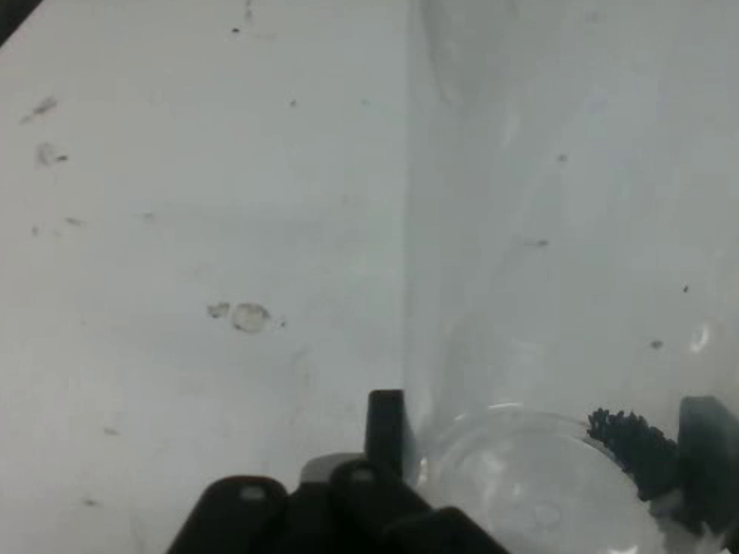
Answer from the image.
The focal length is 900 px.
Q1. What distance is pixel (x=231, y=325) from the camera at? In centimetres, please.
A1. 28.6

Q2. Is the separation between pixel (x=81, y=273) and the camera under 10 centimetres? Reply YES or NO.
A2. NO.

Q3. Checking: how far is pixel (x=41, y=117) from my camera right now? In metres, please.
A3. 0.381

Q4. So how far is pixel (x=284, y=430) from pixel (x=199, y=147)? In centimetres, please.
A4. 15.0

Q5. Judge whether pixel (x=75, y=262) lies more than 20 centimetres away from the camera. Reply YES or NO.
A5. YES.

